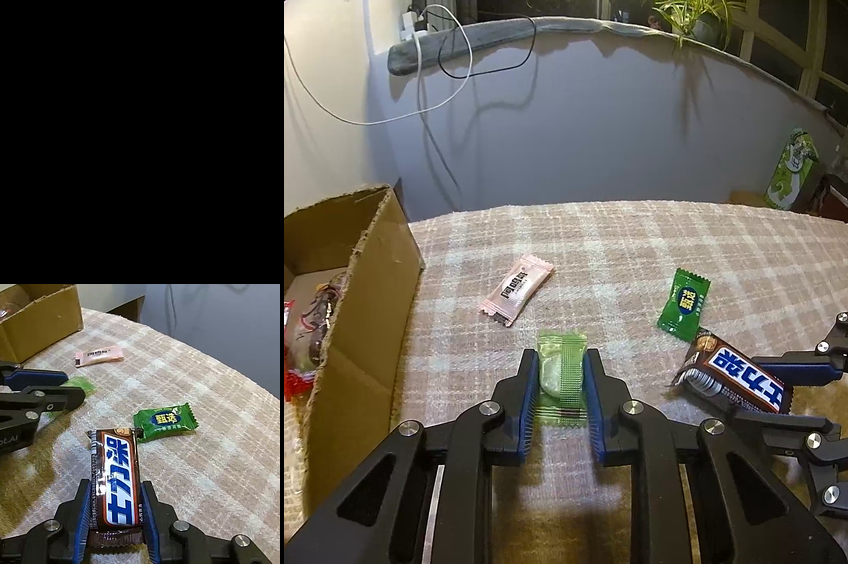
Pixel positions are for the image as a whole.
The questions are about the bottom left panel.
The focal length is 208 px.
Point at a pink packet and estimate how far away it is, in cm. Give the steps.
Location: (100, 356)
Edges: (74, 359), (122, 352)
Apparent size = sqrt((122 - 74)^2 + (359 - 352)^2) = 49 px
True size: about 5.0 cm
Depth = focal length * true size / apparent size = 208 * 5.0 / 49 = 21.2 cm
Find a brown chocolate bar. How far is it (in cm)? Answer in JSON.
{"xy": [116, 480], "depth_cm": 11.1}
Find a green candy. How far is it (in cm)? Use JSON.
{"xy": [164, 422], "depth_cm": 14.7}
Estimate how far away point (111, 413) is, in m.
0.163
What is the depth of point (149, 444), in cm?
14.6
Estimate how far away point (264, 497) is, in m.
0.114
